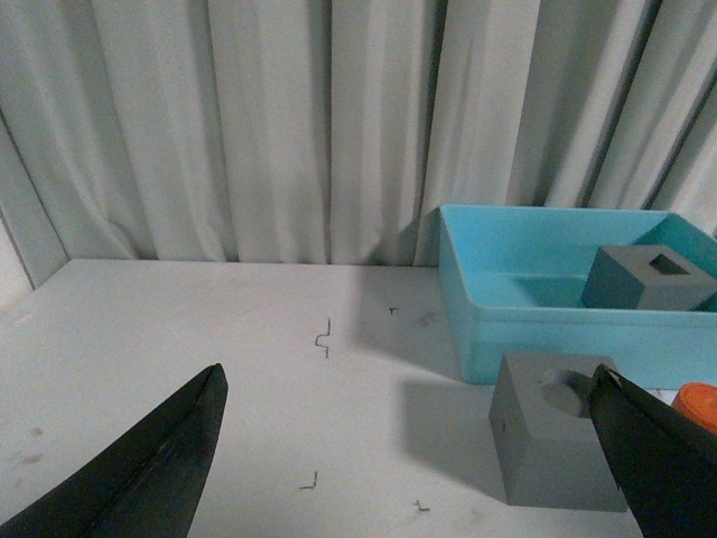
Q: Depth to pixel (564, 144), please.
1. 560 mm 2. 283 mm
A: 1. 560 mm
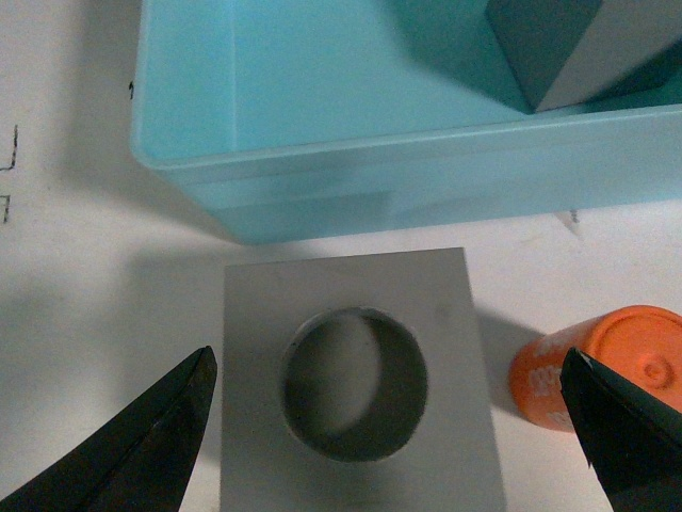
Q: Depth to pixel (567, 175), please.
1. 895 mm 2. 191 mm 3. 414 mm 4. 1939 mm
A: 2. 191 mm
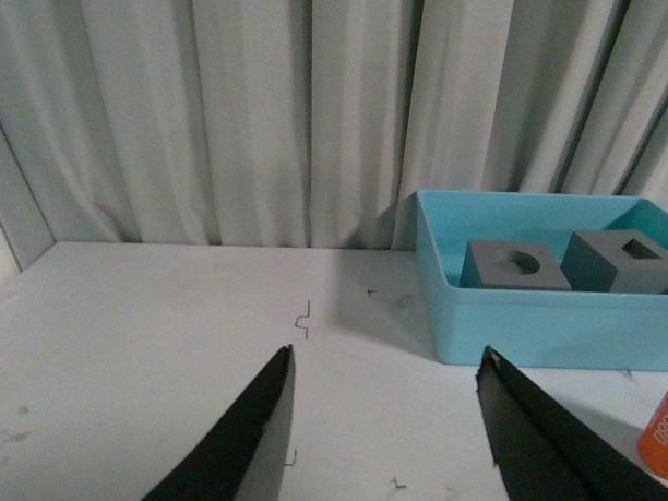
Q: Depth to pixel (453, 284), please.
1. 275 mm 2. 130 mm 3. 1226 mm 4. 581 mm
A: 4. 581 mm
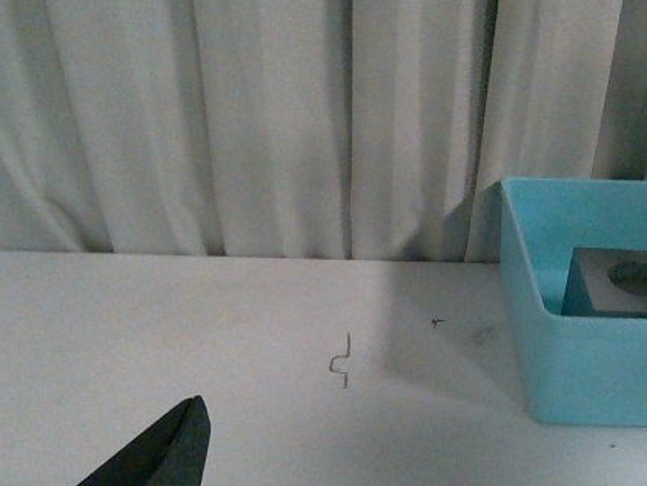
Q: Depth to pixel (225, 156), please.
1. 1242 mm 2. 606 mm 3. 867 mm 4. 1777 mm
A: 2. 606 mm
